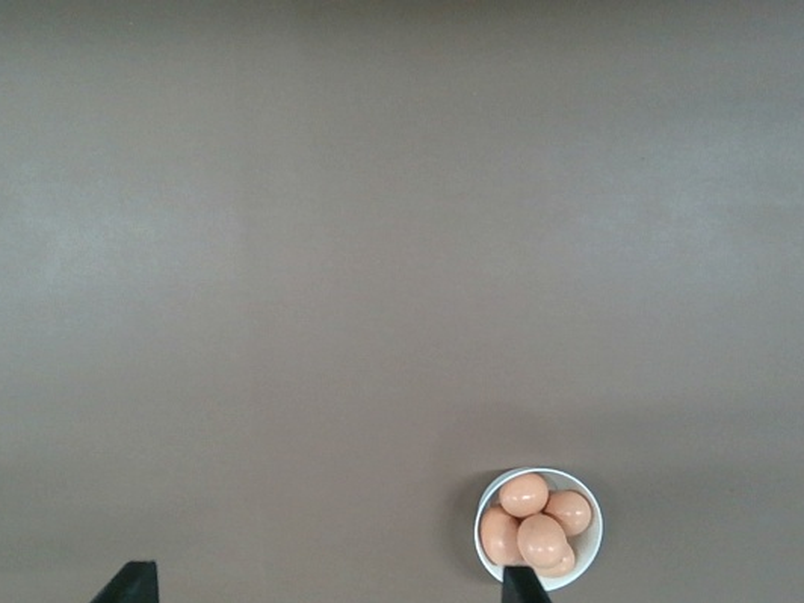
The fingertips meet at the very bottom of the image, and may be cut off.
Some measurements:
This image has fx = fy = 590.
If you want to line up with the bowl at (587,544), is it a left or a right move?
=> right
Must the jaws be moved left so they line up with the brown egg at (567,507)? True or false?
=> false
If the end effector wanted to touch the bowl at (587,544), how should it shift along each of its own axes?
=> 21.3 cm right, 15.0 cm down and 36.1 cm forward
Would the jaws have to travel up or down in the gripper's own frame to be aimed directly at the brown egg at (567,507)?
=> down
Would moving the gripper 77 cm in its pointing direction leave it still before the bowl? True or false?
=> false
